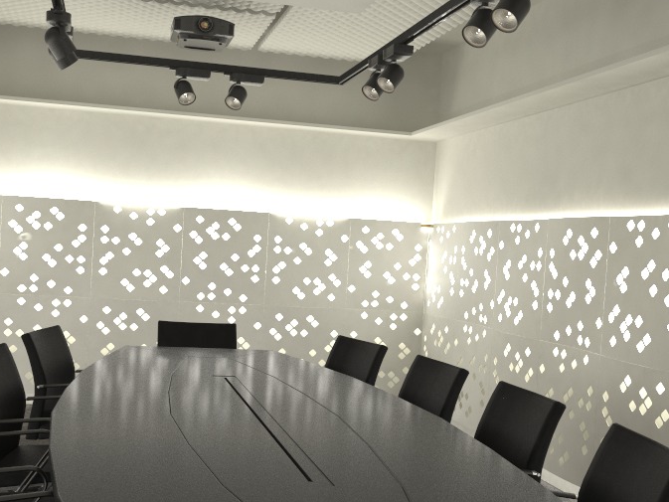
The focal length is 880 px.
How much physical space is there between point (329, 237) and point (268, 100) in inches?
41.9

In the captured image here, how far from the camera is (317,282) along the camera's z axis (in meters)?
6.43

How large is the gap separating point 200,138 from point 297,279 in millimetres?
1207

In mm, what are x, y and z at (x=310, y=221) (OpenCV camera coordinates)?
(-171, -211, 6283)

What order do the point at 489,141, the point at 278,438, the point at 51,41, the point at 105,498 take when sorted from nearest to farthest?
the point at 105,498
the point at 278,438
the point at 51,41
the point at 489,141

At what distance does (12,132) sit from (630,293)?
4.09 m

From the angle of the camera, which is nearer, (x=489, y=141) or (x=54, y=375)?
(x=54, y=375)

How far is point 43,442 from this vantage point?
4.86 metres

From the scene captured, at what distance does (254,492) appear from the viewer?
6.07 ft

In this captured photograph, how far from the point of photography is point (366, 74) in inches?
256

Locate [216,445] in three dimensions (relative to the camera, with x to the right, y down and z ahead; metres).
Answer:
(-0.31, 0.50, 2.25)

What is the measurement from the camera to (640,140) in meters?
4.11

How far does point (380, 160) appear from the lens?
6536 mm

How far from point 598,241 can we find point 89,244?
3.33 metres

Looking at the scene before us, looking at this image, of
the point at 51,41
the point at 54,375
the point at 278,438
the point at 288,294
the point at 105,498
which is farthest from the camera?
the point at 288,294

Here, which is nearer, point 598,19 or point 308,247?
point 598,19

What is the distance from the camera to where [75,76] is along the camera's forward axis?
598 centimetres

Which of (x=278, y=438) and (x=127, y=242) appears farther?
(x=127, y=242)

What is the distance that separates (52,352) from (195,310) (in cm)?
223

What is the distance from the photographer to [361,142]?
6.50 meters

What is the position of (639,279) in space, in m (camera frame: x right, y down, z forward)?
(1.34, 0.13, 3.93)

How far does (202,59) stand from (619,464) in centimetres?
465

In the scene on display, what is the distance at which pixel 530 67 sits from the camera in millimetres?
5236
